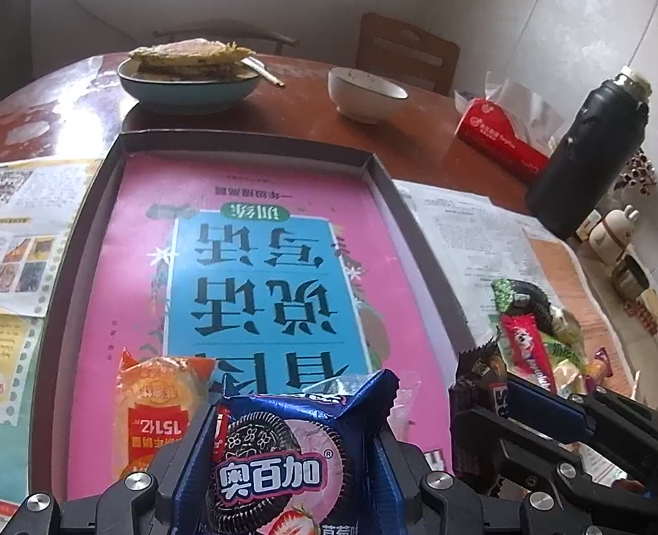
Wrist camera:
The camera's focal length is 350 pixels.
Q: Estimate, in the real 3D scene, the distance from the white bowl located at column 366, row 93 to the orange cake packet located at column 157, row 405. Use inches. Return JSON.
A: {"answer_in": 17.0}
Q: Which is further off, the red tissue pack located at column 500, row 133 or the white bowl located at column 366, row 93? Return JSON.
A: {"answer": "red tissue pack"}
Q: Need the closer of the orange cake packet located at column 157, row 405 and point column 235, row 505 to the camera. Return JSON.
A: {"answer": "point column 235, row 505"}
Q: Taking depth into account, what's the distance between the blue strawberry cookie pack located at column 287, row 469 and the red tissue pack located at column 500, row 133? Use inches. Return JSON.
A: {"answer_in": 24.5}
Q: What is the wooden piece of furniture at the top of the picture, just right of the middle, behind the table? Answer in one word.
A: Chair
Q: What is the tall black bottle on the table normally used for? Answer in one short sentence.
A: It is normally used for holding and carrying drinks.
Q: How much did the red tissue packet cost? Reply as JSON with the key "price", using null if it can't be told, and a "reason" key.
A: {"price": null, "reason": "The photo does not show what the packet cost."}
